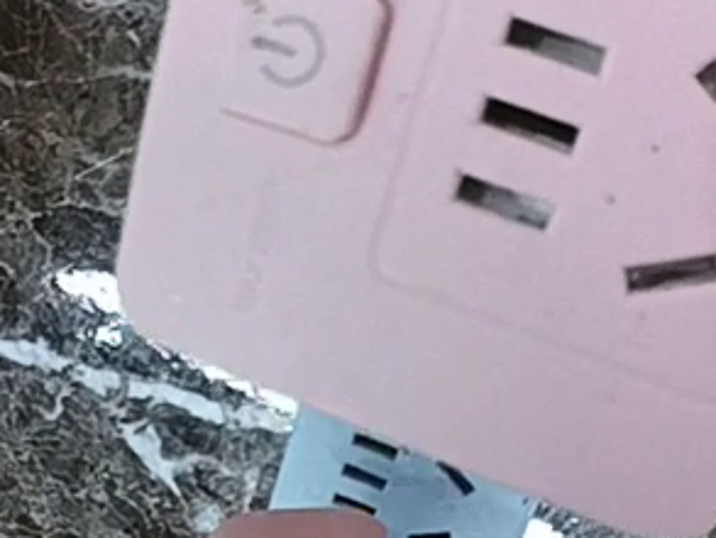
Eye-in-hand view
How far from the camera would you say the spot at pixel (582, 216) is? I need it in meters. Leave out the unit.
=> 0.062
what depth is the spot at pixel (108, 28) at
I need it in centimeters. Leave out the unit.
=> 16.2
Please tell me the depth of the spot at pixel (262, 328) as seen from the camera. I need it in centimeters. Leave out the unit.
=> 7.2
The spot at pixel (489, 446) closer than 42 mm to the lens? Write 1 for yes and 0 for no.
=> 0
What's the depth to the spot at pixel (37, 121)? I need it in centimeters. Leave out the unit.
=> 17.2
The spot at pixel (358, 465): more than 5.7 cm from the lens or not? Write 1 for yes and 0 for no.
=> 1
